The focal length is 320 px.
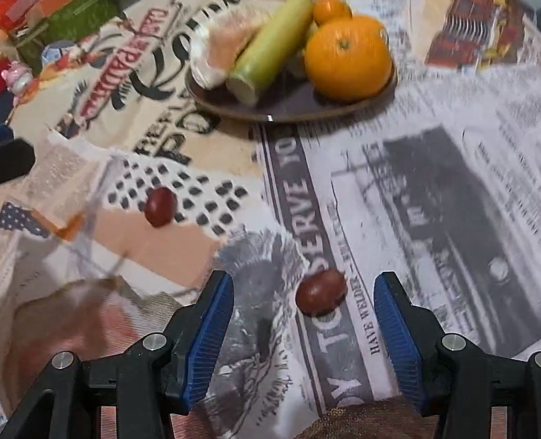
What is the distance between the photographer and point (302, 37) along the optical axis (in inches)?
9.52

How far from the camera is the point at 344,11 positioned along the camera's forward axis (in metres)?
0.224

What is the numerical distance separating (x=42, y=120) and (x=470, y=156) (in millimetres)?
476

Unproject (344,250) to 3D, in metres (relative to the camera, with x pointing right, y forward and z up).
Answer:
(0.042, 0.182, -0.018)

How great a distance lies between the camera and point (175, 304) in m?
0.172

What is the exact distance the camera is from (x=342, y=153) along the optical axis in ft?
0.725

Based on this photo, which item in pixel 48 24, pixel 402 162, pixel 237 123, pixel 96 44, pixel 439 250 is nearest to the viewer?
pixel 439 250

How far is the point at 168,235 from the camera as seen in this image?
205 millimetres

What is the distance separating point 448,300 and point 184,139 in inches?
8.86

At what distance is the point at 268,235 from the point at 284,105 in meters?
0.121

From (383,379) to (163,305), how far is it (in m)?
0.123

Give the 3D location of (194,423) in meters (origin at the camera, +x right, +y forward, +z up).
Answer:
(-0.037, 0.125, -0.093)

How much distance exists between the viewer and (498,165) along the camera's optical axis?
0.186 metres

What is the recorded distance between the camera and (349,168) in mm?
214

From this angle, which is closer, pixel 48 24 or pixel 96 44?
pixel 96 44

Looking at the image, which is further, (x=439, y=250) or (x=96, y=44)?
(x=96, y=44)

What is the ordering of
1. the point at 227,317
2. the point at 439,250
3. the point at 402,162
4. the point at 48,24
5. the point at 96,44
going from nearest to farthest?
the point at 227,317 < the point at 439,250 < the point at 402,162 < the point at 96,44 < the point at 48,24

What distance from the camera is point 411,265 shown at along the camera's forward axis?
0.168 metres

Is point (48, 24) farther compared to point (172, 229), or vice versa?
point (48, 24)

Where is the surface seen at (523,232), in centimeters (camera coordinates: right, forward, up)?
(15.5, 15.6, -1.0)

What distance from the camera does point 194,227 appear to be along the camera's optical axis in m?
0.205

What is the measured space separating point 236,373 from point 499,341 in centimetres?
13.7

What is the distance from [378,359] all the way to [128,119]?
0.993 ft
